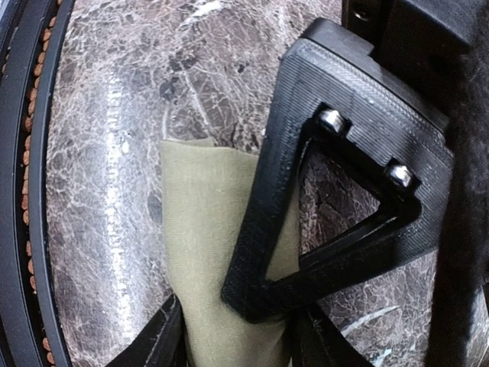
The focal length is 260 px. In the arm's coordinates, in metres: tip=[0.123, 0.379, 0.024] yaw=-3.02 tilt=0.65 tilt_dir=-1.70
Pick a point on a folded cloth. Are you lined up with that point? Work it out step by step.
Folded cloth: at (206, 222)
Where the gripper would land if it went straight down: (238, 316)
Error right in the picture ≈ -0.013 m
Error up in the picture ≈ 0.037 m
Picture right, in the arm's axes = (cos(yaw), sin(yaw)) = (cos(-3.02), sin(-3.02)) = (-0.993, -0.121)
Picture up, in the arm's axes = (-sin(yaw), cos(yaw)) = (0.121, -0.993)
Move = error right * picture right + error up * picture up = -0.013 * (-0.993, -0.121) + 0.037 * (0.121, -0.993) = (0.017, -0.035) m
Goal = tip + move = (0.123, 0.379) + (0.017, -0.035) = (0.140, 0.344) m
Length of the move = sqrt(0.017^2 + (-0.035)^2) = 0.039 m
Lined up (within 0.02 m)? 0.039 >= 0.02, so no
